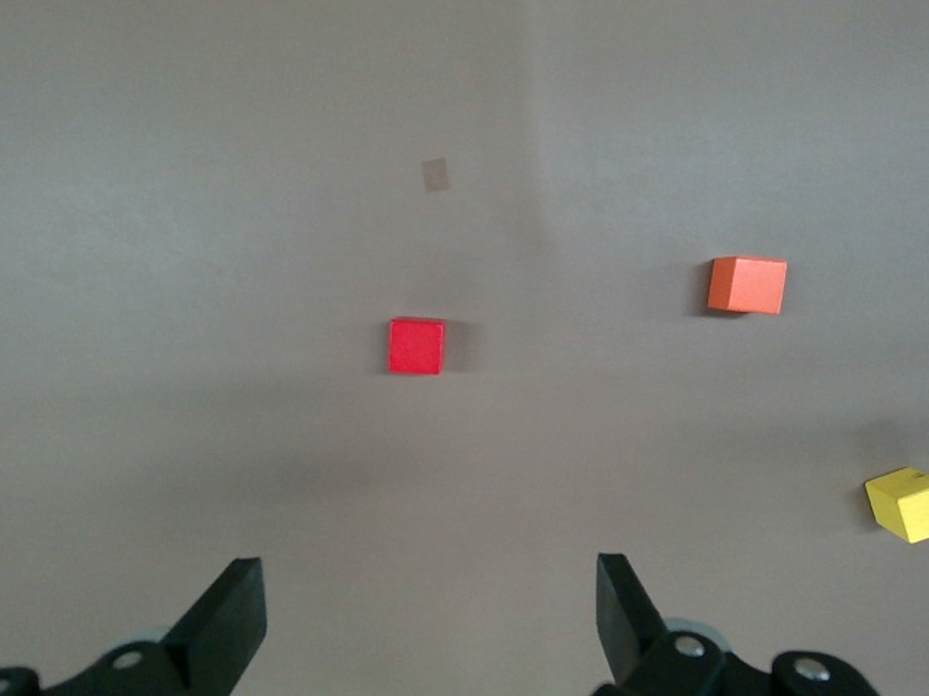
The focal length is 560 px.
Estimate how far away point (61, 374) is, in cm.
56.9
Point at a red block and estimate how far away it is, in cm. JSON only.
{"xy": [417, 347], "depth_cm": 51.6}
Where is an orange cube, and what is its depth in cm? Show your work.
Pixel: (746, 286)
Endpoints: (744, 312), (749, 257)
Span in the image = sqrt((749 - 744)**2 + (312 - 257)**2) = 55 px
Actual span ~ 5.0 cm
Depth = focal length * actual span / span in the image = 560 * 5.0 / 55 = 50.9 cm
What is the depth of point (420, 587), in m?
0.60
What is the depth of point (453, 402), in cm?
57.2
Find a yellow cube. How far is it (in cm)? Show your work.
Pixel: (899, 503)
Endpoints: (896, 470), (896, 535)
Span in the image = 535 - 470 = 65 px
Actual span ~ 6.6 cm
Depth = focal length * actual span / span in the image = 560 * 6.6 / 65 = 56.9 cm
